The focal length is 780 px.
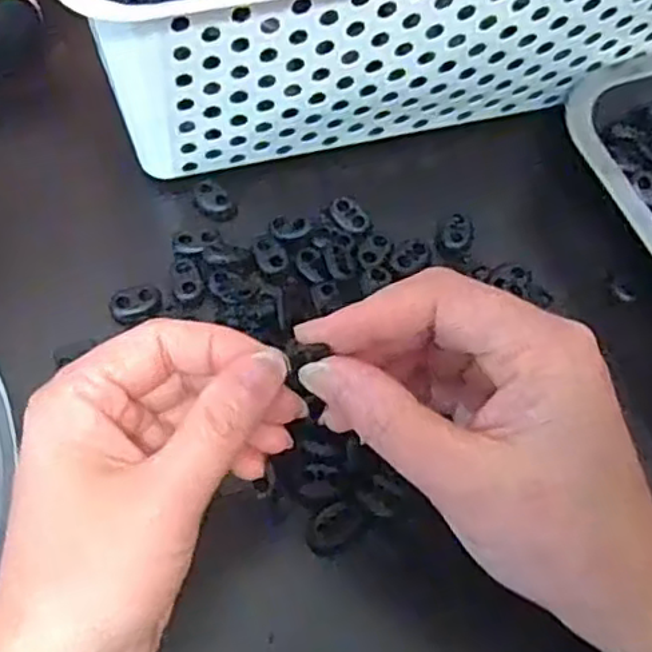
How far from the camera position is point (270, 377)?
8.99 inches

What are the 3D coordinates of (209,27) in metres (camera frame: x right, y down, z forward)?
(-0.044, -0.111, 0.282)

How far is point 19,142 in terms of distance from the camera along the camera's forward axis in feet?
1.295

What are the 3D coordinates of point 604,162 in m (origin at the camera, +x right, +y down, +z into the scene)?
(0.117, -0.071, 0.347)

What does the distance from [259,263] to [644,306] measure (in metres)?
0.165

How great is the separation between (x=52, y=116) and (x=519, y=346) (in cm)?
29.0

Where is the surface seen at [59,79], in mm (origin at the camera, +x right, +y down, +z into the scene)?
(-140, -130, 391)

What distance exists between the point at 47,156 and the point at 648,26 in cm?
29.9

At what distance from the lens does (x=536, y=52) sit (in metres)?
0.355

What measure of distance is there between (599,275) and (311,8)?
178 millimetres

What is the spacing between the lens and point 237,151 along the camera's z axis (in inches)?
14.04

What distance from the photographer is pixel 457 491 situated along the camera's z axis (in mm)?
220

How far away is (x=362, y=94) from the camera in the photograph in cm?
34.1

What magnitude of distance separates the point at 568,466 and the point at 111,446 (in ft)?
0.412

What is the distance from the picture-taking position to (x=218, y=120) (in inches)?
13.17

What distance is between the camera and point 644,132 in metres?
0.391

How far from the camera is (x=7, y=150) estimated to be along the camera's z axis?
1.292ft

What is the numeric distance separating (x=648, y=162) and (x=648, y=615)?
232mm
